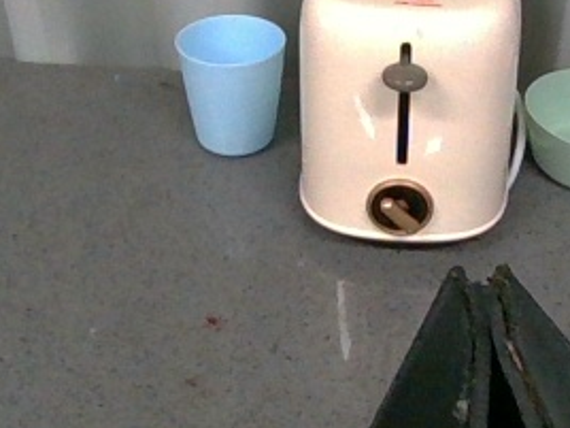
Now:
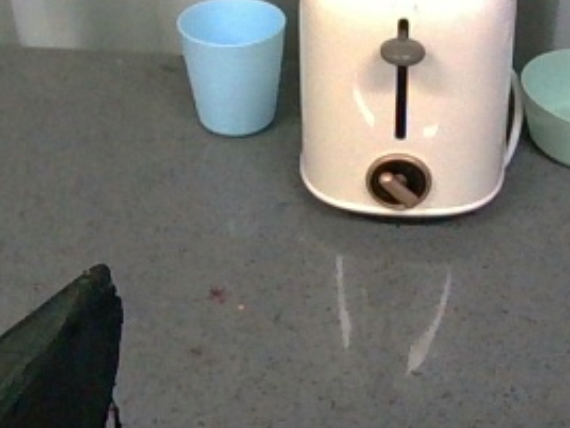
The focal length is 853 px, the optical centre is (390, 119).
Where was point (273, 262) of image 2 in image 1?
[271, 289]
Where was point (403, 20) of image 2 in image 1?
[405, 44]
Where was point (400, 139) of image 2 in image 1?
[402, 164]
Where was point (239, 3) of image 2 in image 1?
[238, 21]
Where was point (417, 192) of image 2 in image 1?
[419, 218]
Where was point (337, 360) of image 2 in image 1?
[335, 393]
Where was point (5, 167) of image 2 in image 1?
out of view
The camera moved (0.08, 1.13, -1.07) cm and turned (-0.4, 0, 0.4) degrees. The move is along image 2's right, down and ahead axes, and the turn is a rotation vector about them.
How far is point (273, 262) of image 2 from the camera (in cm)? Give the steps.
Same point in image 1: (271, 289)
Lens distortion: small
With the camera's turn undone = (271, 289) rotated by (0.4, 0, -0.4) degrees = (272, 284)
Shift in y = 284 - 262 = 22 px
Pixels from centre = 284 - 119 = 165 px
Depth = (focal length × move down - pixels from centre × move ahead) / shift = (853 × 1.13 - 165 × (-1.07)) / 22 = (963.89 - (-176.55)) / 22 = 1140.44 / 22 = 51.8 cm
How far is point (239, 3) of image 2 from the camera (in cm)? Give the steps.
Same point in image 1: (238, 21)
Lens distortion: small
With the camera's turn undone = (238, 21) rotated by (0.4, 0, -0.4) degrees = (237, 16)
Shift in y = 16 - 3 = 13 px
Pixels from centre = 16 - 119 = -103 px
Depth = (focal length × move down - pixels from centre × move ahead) / shift = (853 × 1.13 - (-103) × (-1.07)) / 13 = (963.89 - 110.21) / 13 = 853.68 / 13 = 65.7 cm
